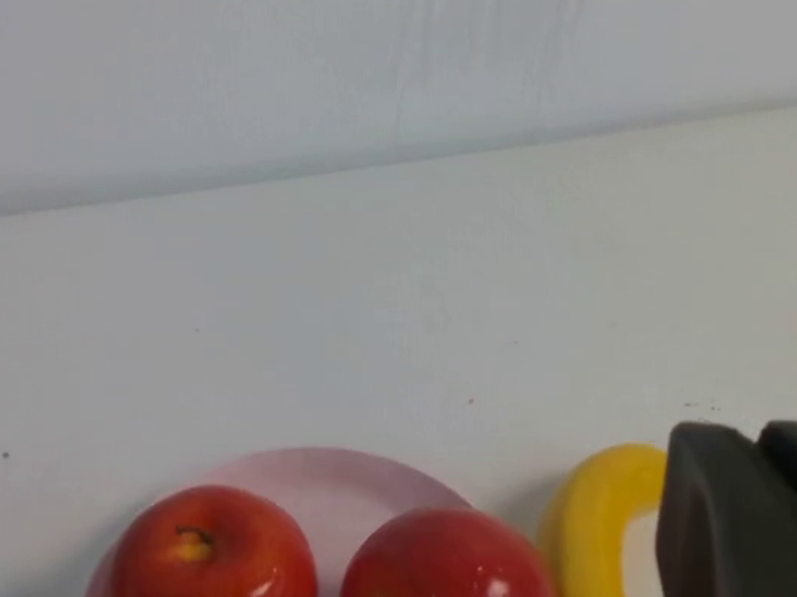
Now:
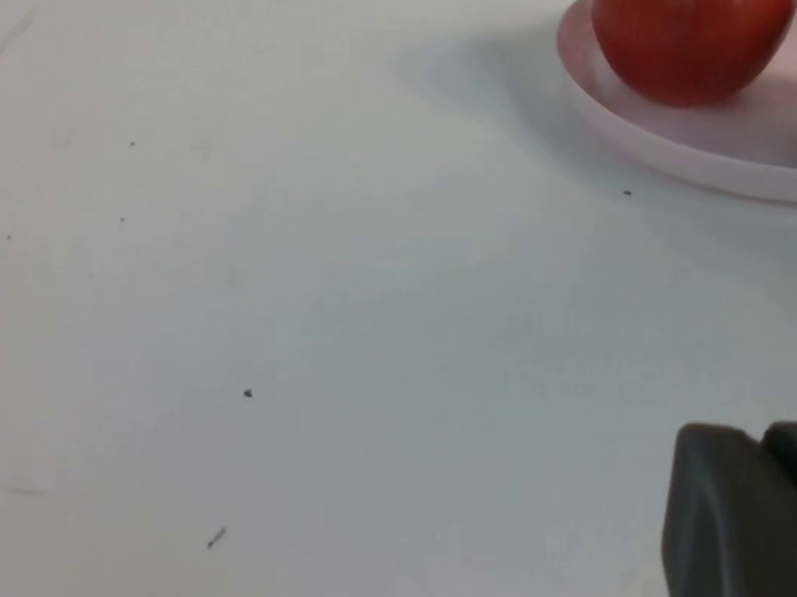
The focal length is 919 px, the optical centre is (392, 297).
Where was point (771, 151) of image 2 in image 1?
out of view
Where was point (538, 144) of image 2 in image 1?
out of view
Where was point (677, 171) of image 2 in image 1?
out of view
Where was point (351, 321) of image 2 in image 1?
out of view
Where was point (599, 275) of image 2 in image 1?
out of view
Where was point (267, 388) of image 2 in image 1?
out of view
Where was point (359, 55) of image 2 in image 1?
out of view
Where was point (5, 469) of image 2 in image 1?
out of view
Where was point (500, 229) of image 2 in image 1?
out of view
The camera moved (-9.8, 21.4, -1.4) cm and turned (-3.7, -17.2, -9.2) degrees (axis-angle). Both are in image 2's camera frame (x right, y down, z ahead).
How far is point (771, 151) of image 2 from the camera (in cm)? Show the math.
In image 1: out of view, so can't triangulate
Depth by eye ≈ 36.8 cm
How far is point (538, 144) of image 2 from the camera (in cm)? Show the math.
In image 1: out of view, so can't triangulate
Depth by eye ≈ 38.0 cm
